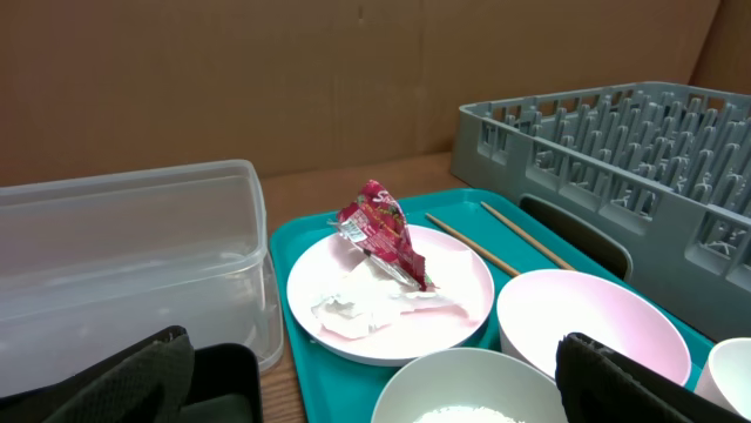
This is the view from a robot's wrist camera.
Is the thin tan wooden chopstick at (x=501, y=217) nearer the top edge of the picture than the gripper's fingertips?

Yes.

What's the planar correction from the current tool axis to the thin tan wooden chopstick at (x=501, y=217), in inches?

Shift 6.1 in right and 5.7 in down.

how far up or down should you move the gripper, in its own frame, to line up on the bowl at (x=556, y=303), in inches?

For the arm to point straight at the bowl at (x=556, y=303), its up/down shift in the gripper frame is 5.1 in down.

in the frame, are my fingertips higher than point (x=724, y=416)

Yes.

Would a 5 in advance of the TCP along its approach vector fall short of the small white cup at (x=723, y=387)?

no

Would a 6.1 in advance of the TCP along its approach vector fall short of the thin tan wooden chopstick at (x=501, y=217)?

yes

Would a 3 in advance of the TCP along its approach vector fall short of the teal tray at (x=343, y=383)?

yes

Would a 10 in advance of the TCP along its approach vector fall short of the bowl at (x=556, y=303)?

no

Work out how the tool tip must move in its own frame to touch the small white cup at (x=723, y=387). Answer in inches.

Shift 7.1 in right, 3.8 in down and 2.6 in forward.

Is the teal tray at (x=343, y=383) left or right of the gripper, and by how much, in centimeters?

For the teal tray at (x=343, y=383): 2.5 cm left.

